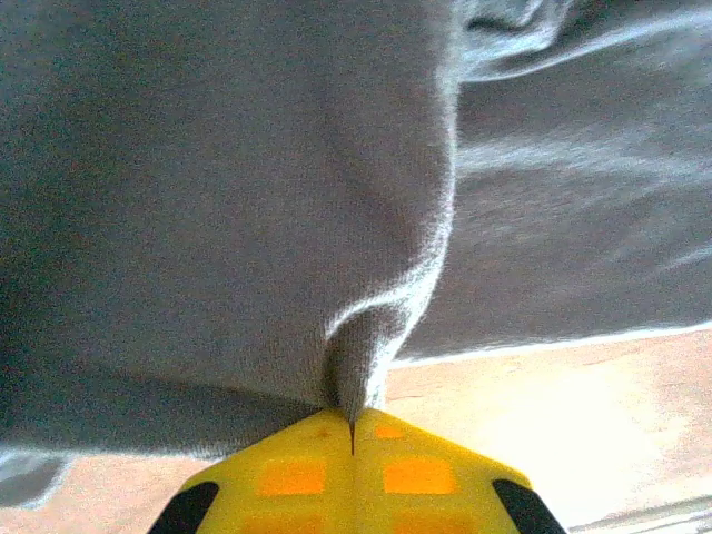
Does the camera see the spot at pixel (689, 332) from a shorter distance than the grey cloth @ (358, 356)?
No

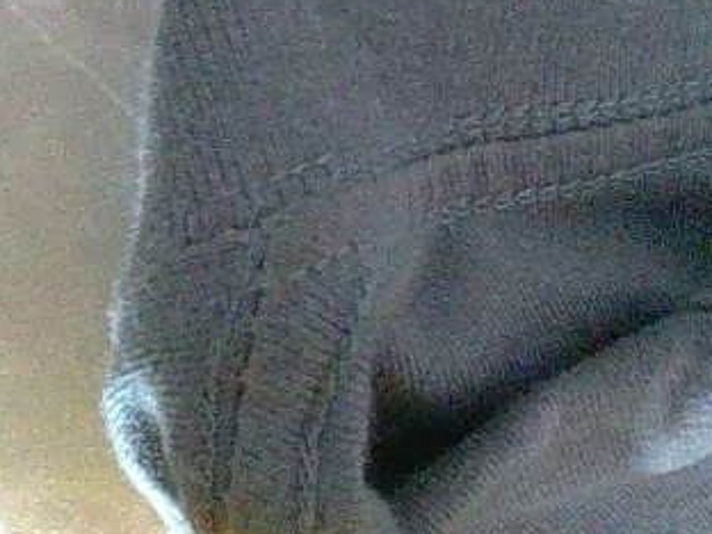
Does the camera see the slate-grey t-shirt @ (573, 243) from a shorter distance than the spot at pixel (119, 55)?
No

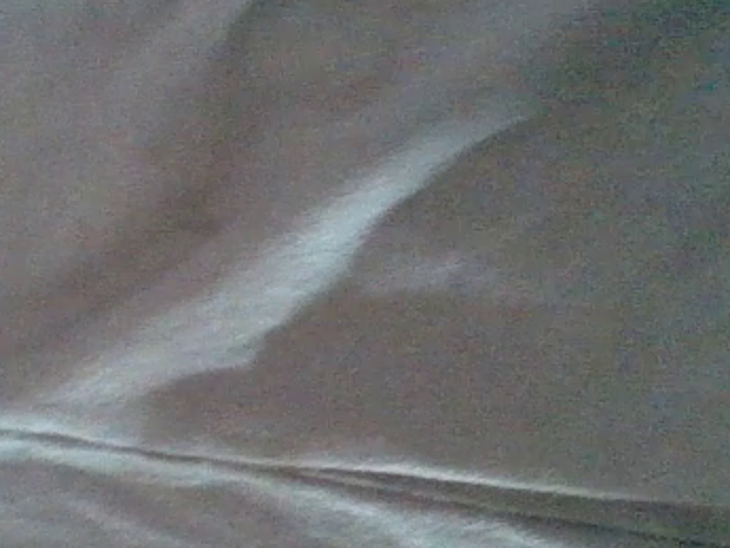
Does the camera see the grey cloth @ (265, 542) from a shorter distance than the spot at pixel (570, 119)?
No

